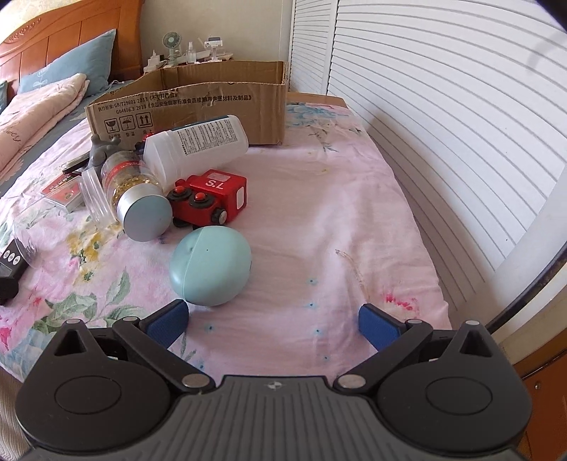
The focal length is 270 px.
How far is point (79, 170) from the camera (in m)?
0.253
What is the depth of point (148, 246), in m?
0.186
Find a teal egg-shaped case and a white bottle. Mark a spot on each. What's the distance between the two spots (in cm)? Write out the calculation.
Teal egg-shaped case: pixel (210, 266), depth ~ 14.4 cm
White bottle: pixel (196, 143), depth ~ 19.5 cm
Difference across the image ~ 9.7 cm
Depth difference = 19.5 - 14.4 = 5.1 cm
Total distance = sqrt(difference across the image**2 + depth difference**2) = sqrt(9.7**2 + 5.1**2) = 11.0 cm
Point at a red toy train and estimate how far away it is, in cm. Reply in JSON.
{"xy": [210, 195], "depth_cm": 18.4}
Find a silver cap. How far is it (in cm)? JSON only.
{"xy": [136, 198], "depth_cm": 16.0}
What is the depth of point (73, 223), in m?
0.203
